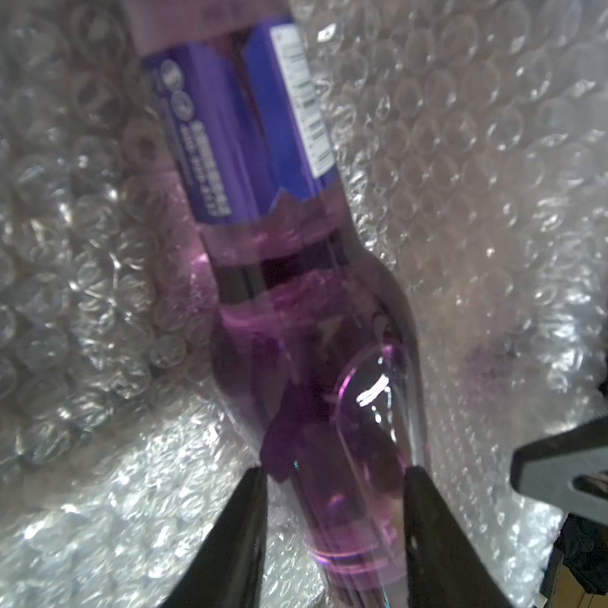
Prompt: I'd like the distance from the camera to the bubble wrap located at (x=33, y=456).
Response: The depth of the bubble wrap is 0.087 meters.

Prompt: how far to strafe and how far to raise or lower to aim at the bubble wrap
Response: In the plane perpendicular to the gripper's axis, the tool must move to align with the bubble wrap by 0.071 meters to the left and 0.013 meters up.

